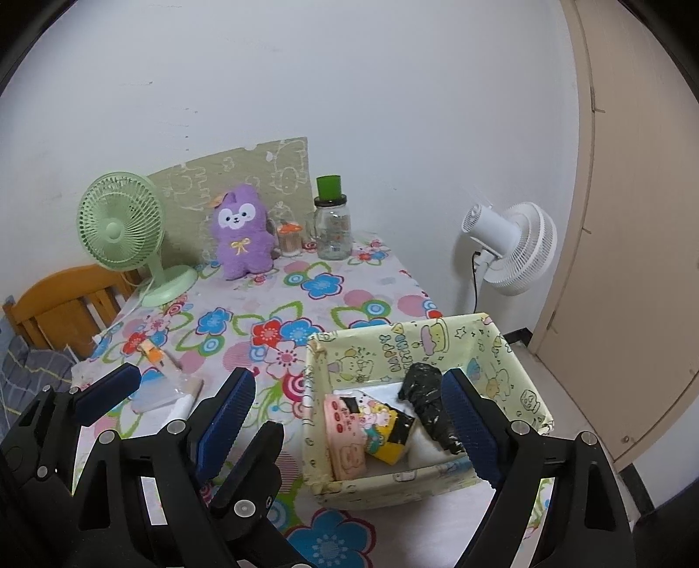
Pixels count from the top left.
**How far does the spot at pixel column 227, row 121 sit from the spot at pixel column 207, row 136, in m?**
approx 0.062m

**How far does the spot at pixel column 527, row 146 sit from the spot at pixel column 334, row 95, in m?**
approx 0.667m

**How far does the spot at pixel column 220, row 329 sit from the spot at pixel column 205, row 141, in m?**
approx 0.464m

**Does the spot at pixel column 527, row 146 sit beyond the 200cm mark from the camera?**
No.

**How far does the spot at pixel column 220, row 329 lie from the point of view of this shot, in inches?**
The depth is 17.1in.

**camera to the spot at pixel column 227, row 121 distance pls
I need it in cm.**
That's 49.8cm.

